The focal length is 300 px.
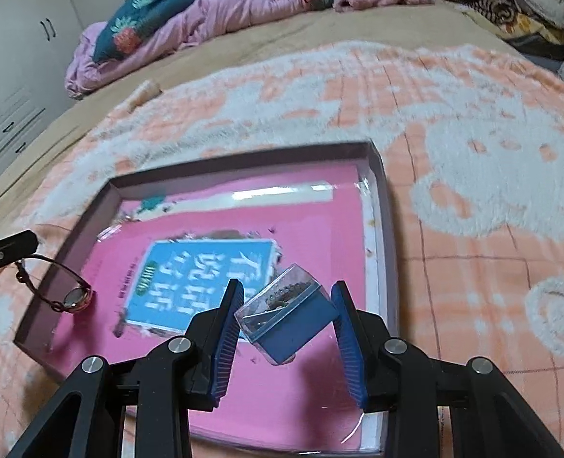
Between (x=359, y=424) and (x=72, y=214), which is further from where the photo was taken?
(x=72, y=214)

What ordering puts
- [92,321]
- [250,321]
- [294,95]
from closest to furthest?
[250,321] → [92,321] → [294,95]

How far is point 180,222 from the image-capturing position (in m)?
0.28

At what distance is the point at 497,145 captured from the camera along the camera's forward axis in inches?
9.57

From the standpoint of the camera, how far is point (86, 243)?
280mm

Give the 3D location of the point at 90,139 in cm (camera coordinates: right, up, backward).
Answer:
(-43.8, 19.8, -55.3)

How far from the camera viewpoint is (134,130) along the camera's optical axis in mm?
508

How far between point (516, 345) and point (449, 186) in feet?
0.48

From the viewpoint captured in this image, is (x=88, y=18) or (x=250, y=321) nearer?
(x=250, y=321)

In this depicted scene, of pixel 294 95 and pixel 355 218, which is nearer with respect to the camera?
pixel 355 218

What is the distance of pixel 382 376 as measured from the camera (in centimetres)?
6.6

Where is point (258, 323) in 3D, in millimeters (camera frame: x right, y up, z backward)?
(-8, -33, -101)

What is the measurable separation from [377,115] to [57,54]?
2.84 m

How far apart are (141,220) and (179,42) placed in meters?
1.27

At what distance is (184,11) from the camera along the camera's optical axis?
1074mm

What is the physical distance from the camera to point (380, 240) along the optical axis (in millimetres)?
197

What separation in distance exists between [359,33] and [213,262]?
727mm

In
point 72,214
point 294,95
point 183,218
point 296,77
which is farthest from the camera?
point 296,77

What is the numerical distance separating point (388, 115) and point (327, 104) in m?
0.09

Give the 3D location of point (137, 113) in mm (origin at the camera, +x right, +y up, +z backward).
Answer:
(-330, 258, -581)

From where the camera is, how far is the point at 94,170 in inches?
17.15

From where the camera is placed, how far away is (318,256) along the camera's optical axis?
0.21 m

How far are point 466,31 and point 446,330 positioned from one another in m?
0.81
